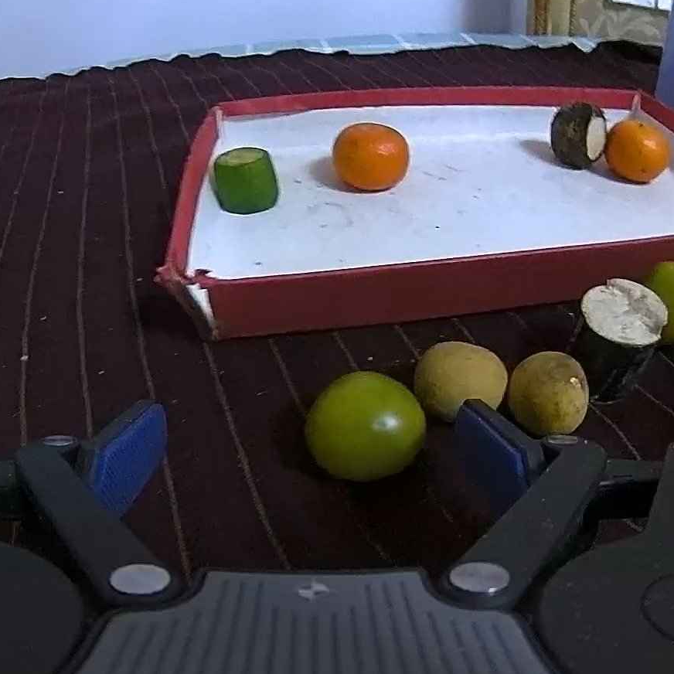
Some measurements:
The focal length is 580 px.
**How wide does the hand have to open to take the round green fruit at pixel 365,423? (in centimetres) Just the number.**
3

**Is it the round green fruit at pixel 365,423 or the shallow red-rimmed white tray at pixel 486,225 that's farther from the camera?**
shallow red-rimmed white tray

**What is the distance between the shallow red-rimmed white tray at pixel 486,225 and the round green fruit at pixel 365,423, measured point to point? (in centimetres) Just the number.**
16

